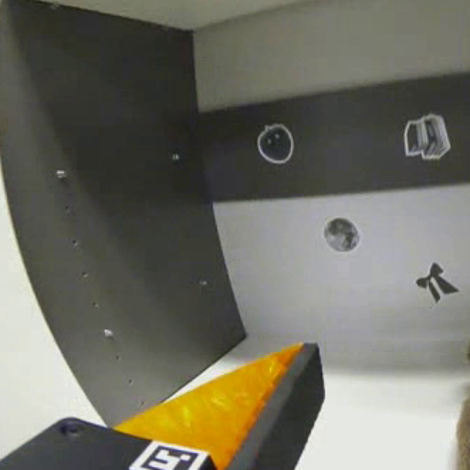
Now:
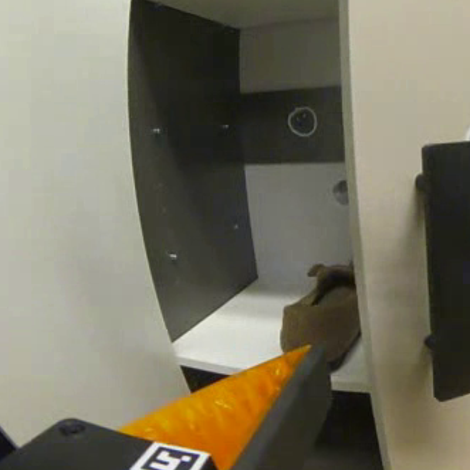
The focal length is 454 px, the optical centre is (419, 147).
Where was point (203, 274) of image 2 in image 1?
[159, 343]
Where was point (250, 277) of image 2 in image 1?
[235, 338]
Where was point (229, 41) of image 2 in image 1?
[179, 49]
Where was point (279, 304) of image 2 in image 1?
hidden
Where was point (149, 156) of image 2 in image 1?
[51, 209]
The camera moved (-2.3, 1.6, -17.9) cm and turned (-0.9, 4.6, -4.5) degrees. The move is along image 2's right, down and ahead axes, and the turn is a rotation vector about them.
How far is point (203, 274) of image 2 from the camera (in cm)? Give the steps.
Same point in image 1: (159, 343)
Lens distortion: too large to triangulate
Depth by eye ≈ 50.9 cm
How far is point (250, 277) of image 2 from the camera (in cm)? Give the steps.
Same point in image 1: (235, 338)
Lens distortion: too large to triangulate
Depth by eye ≈ 64.5 cm
